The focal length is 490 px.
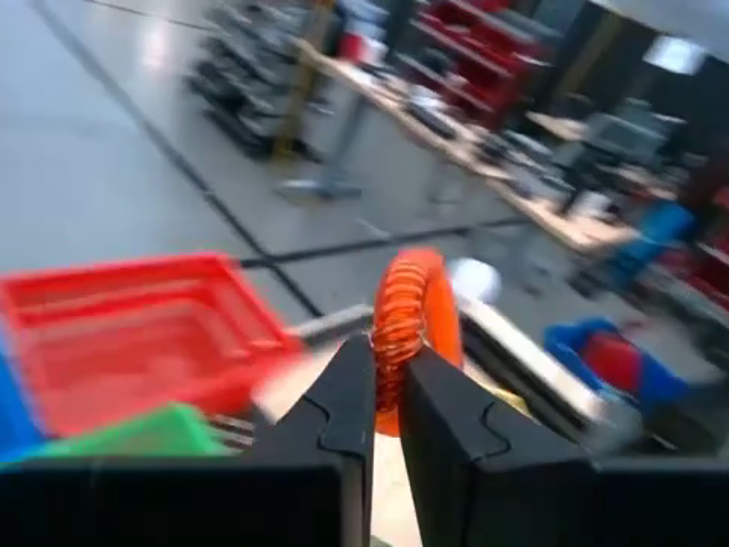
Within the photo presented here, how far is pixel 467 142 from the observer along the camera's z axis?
2.15m

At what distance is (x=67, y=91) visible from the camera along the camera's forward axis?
106.38 inches

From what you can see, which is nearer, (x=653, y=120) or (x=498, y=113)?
(x=653, y=120)

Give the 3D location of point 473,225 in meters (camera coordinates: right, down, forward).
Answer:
(0.775, -0.343, 3.589)

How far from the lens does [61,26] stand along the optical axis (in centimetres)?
345.4

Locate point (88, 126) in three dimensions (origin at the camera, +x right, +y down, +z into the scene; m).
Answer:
(-1.448, -0.768, 2.504)

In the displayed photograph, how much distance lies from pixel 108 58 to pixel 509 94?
129.77 inches

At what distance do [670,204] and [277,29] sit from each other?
288.4cm

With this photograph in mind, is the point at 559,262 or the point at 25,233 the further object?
the point at 559,262

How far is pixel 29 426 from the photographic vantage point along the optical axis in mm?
208

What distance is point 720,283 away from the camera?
12.005 feet

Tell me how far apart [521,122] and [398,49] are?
1.45m

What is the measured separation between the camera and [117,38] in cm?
370.3

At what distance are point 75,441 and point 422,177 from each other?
3.96 meters

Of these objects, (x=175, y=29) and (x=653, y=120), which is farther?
(x=175, y=29)

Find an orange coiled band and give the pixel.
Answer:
[416, 304]

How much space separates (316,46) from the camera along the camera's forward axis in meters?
2.47

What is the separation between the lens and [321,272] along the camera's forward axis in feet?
7.68
